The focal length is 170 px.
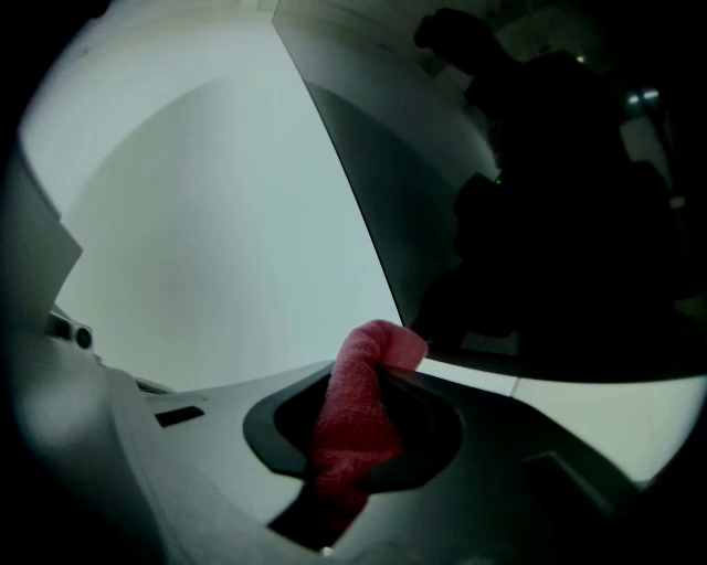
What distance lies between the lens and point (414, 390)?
0.063 meters

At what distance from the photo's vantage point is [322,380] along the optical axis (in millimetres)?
77

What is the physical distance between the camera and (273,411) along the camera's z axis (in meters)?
0.053

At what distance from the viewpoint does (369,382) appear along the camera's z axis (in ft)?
0.257

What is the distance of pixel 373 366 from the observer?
0.087 m

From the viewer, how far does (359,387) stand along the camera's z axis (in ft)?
0.244

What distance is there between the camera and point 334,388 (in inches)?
2.94

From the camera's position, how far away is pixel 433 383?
64 millimetres

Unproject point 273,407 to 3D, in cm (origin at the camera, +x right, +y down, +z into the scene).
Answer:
(-3.4, 5.2, 5.5)

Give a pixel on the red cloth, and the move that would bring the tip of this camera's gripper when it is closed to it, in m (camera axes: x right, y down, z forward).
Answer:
(369, 381), offset (0.014, -0.001, -0.028)
